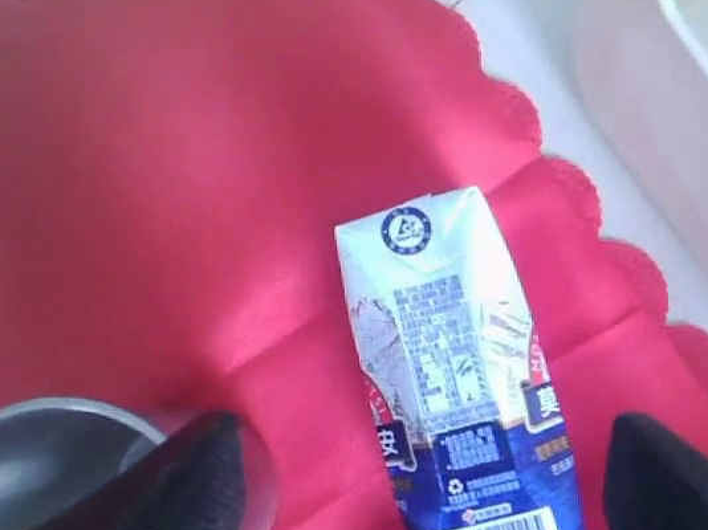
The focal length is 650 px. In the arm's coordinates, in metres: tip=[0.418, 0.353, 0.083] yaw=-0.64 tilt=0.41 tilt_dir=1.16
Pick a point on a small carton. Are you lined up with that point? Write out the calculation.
Small carton: pixel (456, 457)
Spot straight below the gripper: (442, 416)
Gap right in the picture ≈ 0.004 m
Gap up in the picture ≈ -0.011 m
Picture right, in the arm's axes = (cos(yaw), sin(yaw)) = (cos(-0.64), sin(-0.64)) = (0.802, -0.597)
Picture up, in the arm's axes = (-sin(yaw), cos(yaw)) = (0.597, 0.802)
Move = gap right × picture right + gap up × picture up = 0.004 × (0.802, -0.597) + (-0.011) × (0.597, 0.802) = (-0.003, -0.011) m
Target = tip + move = (0.418, 0.353) + (-0.003, -0.011) = (0.415, 0.342) m
Distance to move = √((-0.003)² + (-0.011)²) = 0.011 m
Lined up (within 0.02 m)? 0.011 < 0.02, so yes
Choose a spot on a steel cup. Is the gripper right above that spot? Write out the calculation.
Steel cup: pixel (60, 443)
Spot straight below the gripper: (442, 416)
Gap right in the picture ≈ -0.114 m
Gap up in the picture ≈ -0.014 m
Picture right, in the arm's axes = (cos(yaw), sin(yaw)) = (cos(-0.64), sin(-0.64)) = (0.802, -0.597)
Picture up, in the arm's axes = (-sin(yaw), cos(yaw)) = (0.597, 0.802)
Move = gap right × picture right + gap up × picture up = -0.114 × (0.802, -0.597) + (-0.014) × (0.597, 0.802) = (-0.100, 0.057) m
Target = tip + move = (0.418, 0.353) + (-0.100, 0.057) = (0.318, 0.410) m
Distance to move = √((-0.100)² + 0.057²) = 0.115 m
Lined up (within 0.02 m)? 0.115 ≥ 0.02, so no
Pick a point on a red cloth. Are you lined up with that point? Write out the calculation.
Red cloth: pixel (159, 199)
Spot straight below the gripper: (442, 416)
Gap right in the picture ≈ -0.101 m
Gap up in the picture ≈ 0.063 m
Picture right, in the arm's axes = (cos(yaw), sin(yaw)) = (cos(-0.64), sin(-0.64)) = (0.802, -0.597)
Picture up, in the arm's axes = (-sin(yaw), cos(yaw)) = (0.597, 0.802)
Move = gap right × picture right + gap up × picture up = -0.101 × (0.802, -0.597) + 0.063 × (0.597, 0.802) = (-0.043, 0.111) m
Target = tip + move = (0.418, 0.353) + (-0.043, 0.111) = (0.375, 0.464) m
Distance to move = √((-0.043)² + 0.111²) = 0.119 m
Lined up (within 0.02 m)? 0.119 ≥ 0.02, so no
